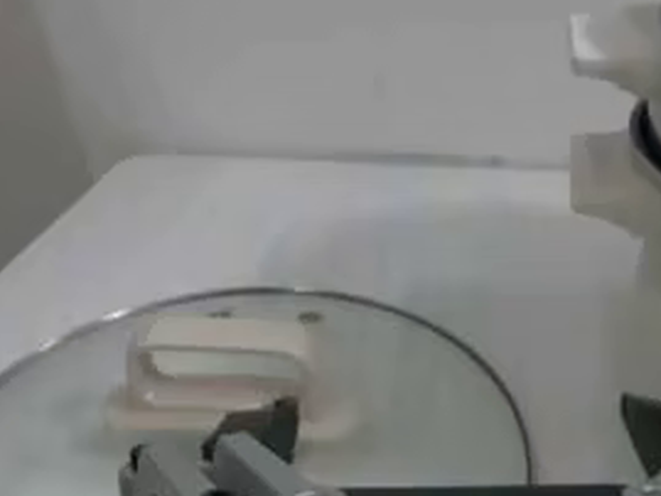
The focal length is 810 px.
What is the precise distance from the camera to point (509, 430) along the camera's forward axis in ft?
1.306

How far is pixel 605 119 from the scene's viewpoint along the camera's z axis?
67.4 centimetres

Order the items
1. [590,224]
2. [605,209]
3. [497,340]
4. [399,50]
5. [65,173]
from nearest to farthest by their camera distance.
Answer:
[605,209] < [497,340] < [590,224] < [399,50] < [65,173]

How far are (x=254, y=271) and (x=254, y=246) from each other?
0.038m

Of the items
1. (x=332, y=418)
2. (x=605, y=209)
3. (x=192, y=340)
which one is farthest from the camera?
(x=332, y=418)

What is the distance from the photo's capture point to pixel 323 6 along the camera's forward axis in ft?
2.229

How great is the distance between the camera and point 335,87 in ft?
2.329

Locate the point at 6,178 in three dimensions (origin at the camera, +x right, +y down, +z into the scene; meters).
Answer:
(-0.308, -0.068, 0.809)

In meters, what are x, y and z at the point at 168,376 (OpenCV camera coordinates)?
(-0.072, 0.058, 0.380)

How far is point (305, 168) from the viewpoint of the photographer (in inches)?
28.38

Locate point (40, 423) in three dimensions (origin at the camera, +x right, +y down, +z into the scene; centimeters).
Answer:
(-14.6, 8.9, 43.2)

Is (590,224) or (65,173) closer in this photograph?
(590,224)

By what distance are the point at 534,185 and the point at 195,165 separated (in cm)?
29.9

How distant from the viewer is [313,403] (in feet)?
1.265

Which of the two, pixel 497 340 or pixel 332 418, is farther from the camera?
pixel 497 340

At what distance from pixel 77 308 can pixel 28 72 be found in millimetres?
316

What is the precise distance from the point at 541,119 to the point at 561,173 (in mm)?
51

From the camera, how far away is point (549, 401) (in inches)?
16.63

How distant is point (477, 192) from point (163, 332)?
0.358m

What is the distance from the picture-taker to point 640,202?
0.320 meters

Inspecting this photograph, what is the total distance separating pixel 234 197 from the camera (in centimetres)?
67.4

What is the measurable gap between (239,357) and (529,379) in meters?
0.166
